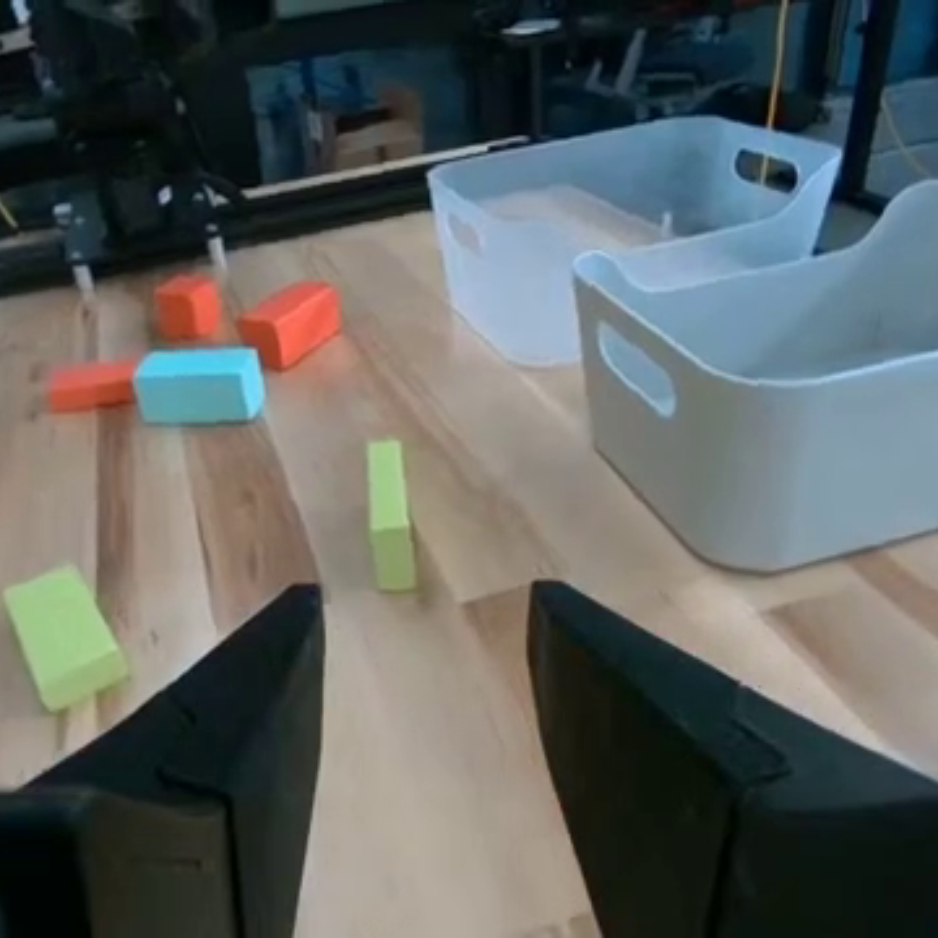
Pushing a blind up over this picture from the bottom, which disappears first: the red-orange bar block located at (x=84, y=386) or the lime green bar block located at (x=71, y=652)?
the lime green bar block

A puck slides from the red-orange bar block located at (x=84, y=386) horizontally toward the right border of the image. Will it go over the image's central vertical line?
yes

If you slide a sheet of paper down over the printed photo from its top edge, which of the lime green bar block located at (x=71, y=652) or the red-orange bar block located at (x=84, y=386) gets hidden first?
the red-orange bar block

